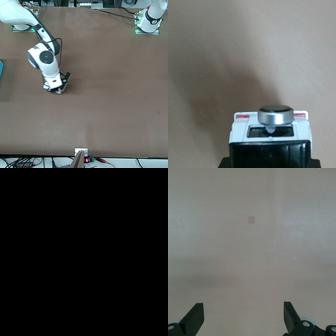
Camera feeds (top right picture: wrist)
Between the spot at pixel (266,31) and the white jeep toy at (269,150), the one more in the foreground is the white jeep toy at (269,150).
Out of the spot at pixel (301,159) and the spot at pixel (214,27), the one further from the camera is the spot at pixel (214,27).
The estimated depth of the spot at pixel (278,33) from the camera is 21.5 cm.
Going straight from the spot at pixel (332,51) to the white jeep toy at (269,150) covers 13.3 cm.
